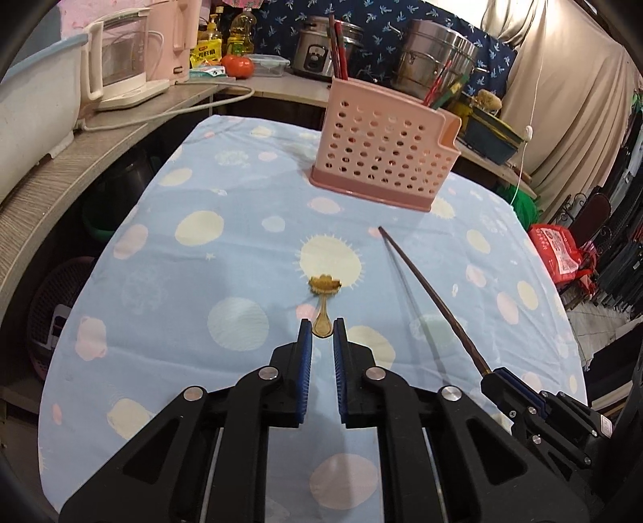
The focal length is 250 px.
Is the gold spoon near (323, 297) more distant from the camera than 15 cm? yep
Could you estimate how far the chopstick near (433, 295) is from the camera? approximately 23.0 cm
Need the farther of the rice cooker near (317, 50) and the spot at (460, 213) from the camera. the rice cooker near (317, 50)
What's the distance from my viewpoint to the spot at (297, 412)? approximately 6.6 cm
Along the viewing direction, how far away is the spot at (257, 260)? approximately 22.4 cm
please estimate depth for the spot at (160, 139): approximately 44.9 cm
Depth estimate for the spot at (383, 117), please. approximately 24.2 cm
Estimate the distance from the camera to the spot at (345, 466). approximately 12.7 cm
